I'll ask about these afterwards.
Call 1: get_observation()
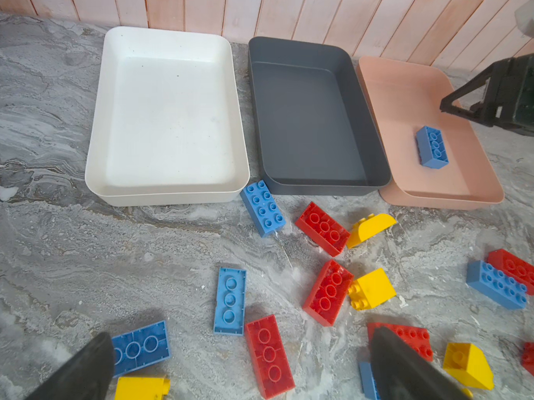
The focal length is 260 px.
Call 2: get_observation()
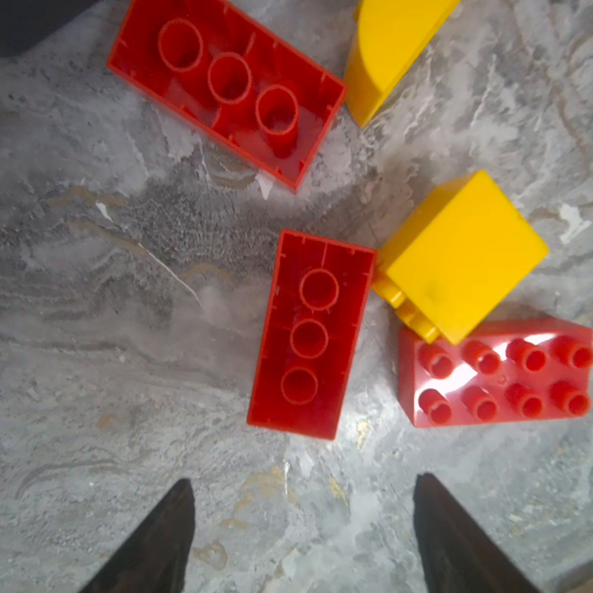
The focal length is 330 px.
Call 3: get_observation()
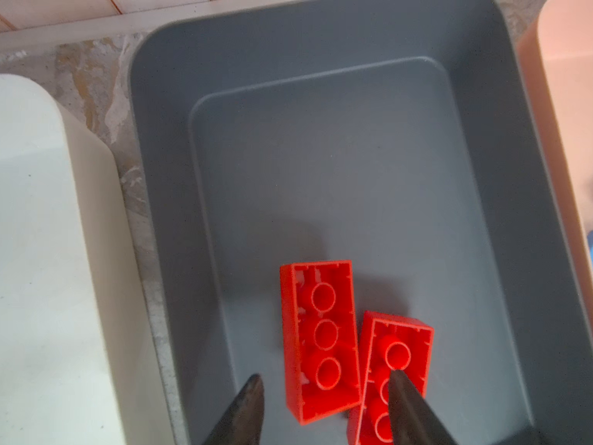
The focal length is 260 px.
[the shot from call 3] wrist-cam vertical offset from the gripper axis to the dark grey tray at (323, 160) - up by 0.056 m
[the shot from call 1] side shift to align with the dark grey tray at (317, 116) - right by 0.132 m
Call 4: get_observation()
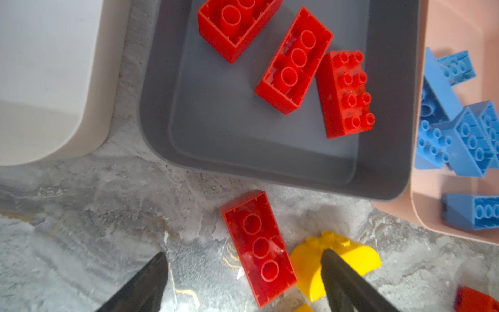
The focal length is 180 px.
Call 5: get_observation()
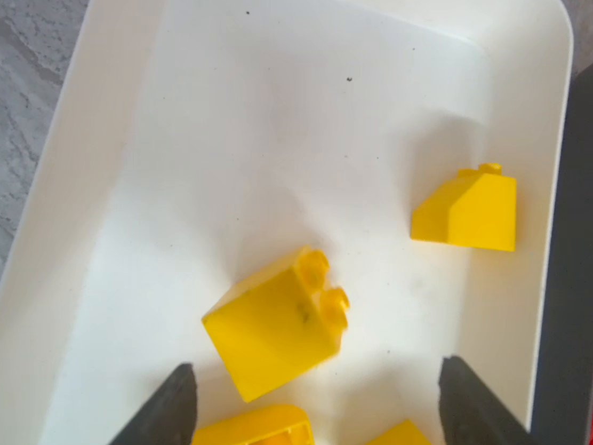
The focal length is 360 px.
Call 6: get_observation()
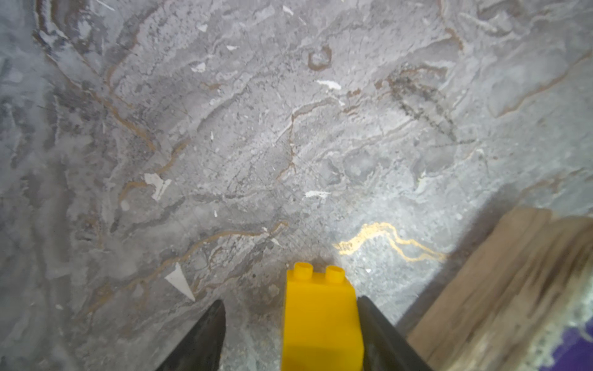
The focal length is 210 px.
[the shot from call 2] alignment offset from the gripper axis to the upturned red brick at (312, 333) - right by 0.004 m, up by 0.028 m
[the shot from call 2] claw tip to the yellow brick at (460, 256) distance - 0.080 m
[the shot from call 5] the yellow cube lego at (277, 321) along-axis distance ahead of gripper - 0.032 m
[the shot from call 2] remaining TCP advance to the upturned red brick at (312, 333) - 0.038 m
